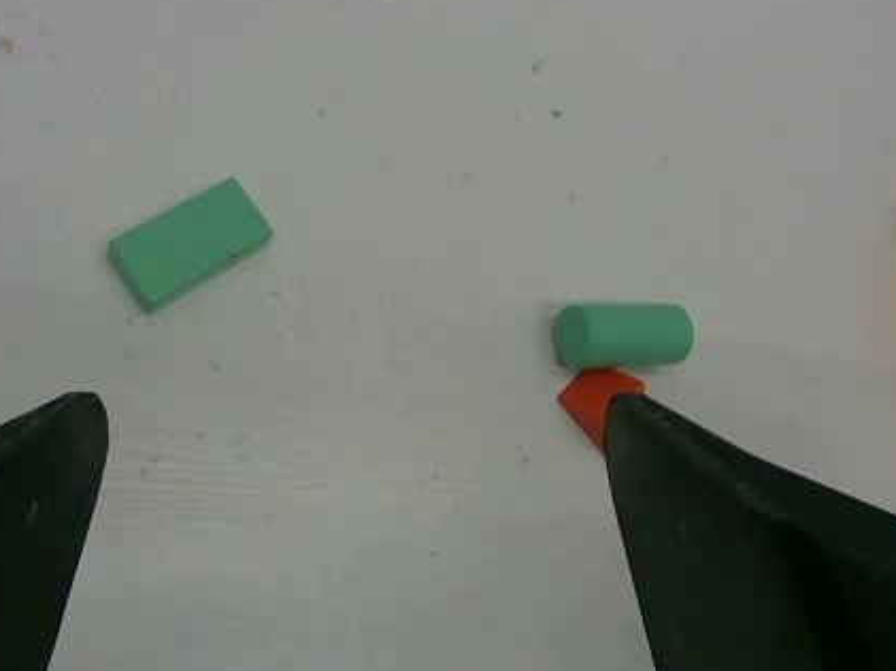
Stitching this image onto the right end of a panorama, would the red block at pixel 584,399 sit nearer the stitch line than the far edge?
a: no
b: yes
a

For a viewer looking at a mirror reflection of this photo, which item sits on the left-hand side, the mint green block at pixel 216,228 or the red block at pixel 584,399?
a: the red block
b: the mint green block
a

